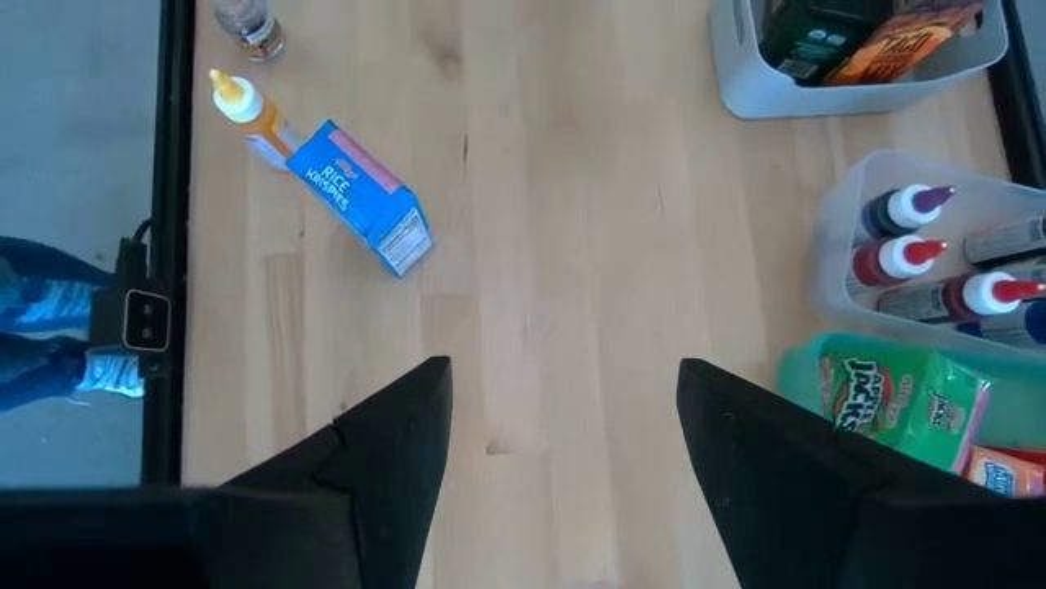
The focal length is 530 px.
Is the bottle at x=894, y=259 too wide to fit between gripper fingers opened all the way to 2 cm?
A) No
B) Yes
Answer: B
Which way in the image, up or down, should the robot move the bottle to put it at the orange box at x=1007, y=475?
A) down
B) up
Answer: A
